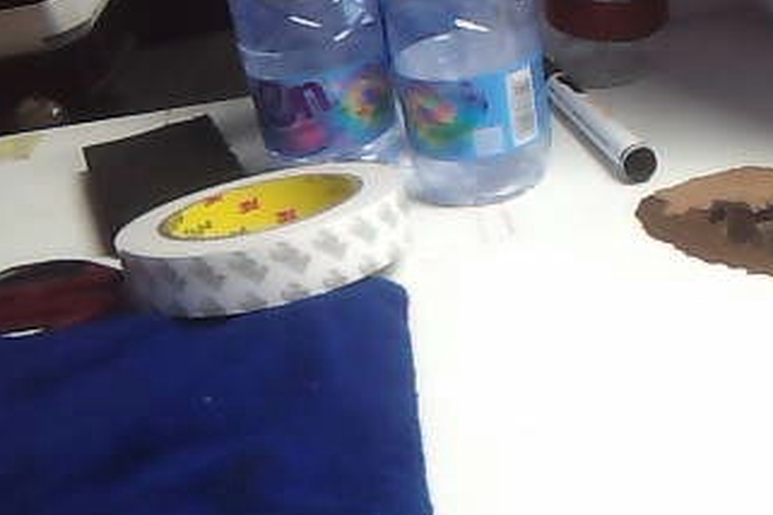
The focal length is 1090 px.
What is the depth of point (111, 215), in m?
0.519
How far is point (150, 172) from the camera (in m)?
0.552
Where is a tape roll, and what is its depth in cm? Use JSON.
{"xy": [256, 241], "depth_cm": 39.6}
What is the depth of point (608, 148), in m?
0.504
